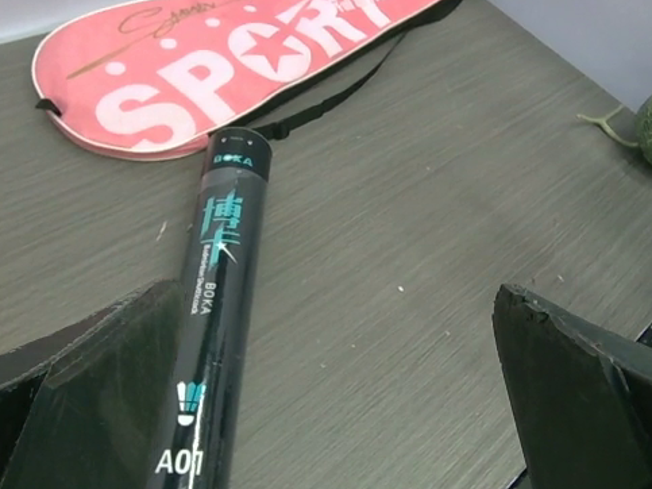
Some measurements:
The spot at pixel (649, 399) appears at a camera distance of 2.8 inches.
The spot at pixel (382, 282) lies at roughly 20.7 inches from the camera.
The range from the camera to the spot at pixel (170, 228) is 20.5 inches.
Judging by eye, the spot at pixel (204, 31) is 25.0 inches from the camera.
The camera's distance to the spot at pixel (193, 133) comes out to 22.1 inches.
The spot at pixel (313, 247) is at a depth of 21.1 inches.
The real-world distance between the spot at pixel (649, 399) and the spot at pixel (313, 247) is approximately 18.4 inches.
